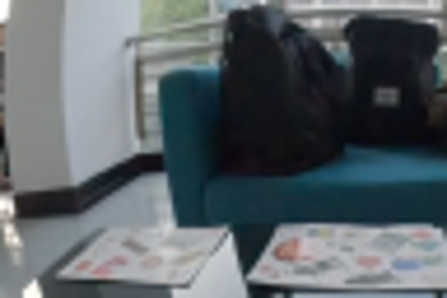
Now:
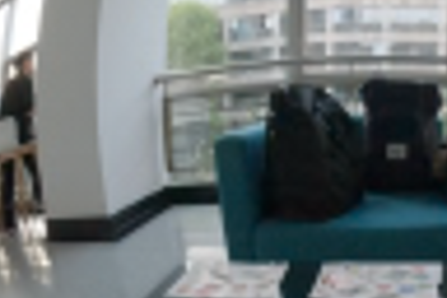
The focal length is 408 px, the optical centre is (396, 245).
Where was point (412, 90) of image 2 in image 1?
[405, 28]
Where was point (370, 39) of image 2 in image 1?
out of view
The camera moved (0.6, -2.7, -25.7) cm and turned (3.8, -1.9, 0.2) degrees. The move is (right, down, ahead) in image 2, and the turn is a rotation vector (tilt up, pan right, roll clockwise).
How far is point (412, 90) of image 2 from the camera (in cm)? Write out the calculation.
Same point in image 1: (405, 28)
Lens distortion: too large to triangulate
Depth ≈ 148.8 cm
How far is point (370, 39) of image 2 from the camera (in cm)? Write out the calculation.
Same point in image 1: out of view, so can't triangulate
Depth ≈ 291.7 cm
